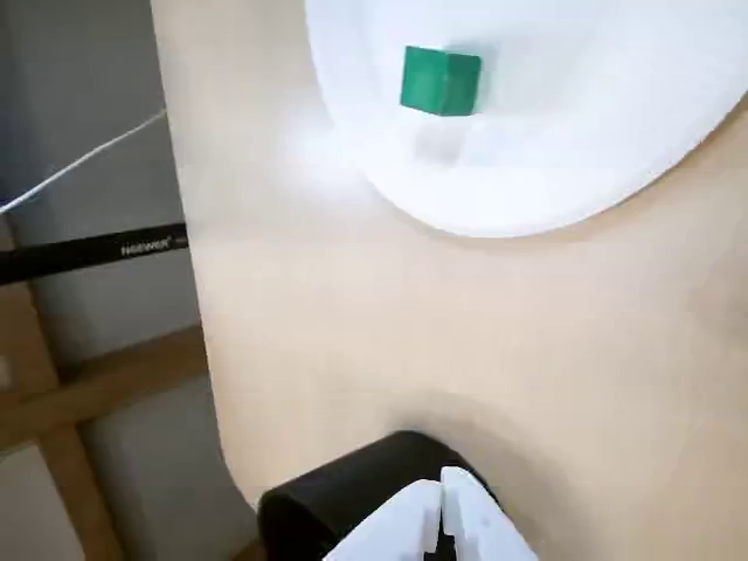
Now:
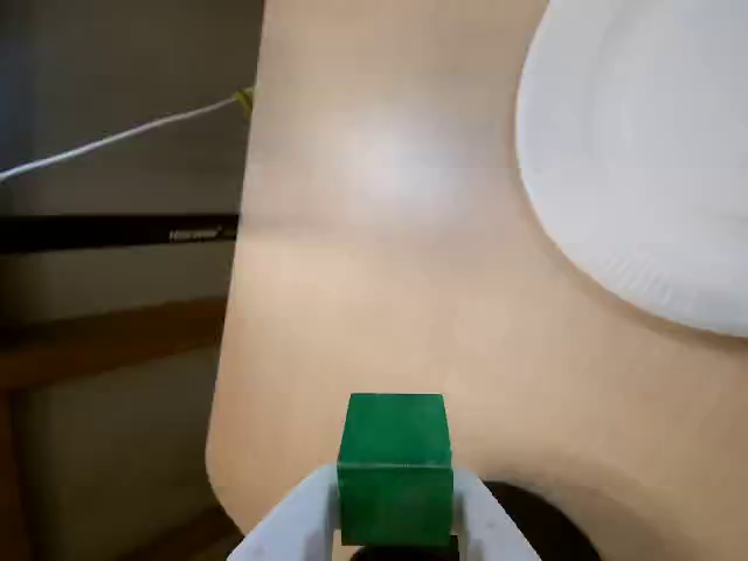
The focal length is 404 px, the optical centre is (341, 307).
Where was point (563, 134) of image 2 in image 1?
[360, 59]
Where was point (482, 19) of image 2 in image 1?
out of view
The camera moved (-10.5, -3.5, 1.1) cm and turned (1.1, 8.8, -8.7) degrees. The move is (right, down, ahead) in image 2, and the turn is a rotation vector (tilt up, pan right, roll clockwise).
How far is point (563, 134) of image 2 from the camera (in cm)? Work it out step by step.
In image 1: (360, 59)
Lens distortion: small
Corrected for the turn = (360, 59) rotated by (-1.1, -8.8, 8.7) degrees = (334, 71)
Shift in x = 334 - 563 = -229 px
Pixels from centre = 334 - 341 = -7 px
Depth = (focal length * move right - pixels from centre * move ahead) / shift = (404 * (-10.5) - (-7) * 1.1) / (-229) = (-4242 - (-7.7)) / (-229) = -4234.3 / (-229) = 18.5 cm
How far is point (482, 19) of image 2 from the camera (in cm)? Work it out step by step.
In image 1: out of view, so can't triangulate
Depth ~ 19.5 cm
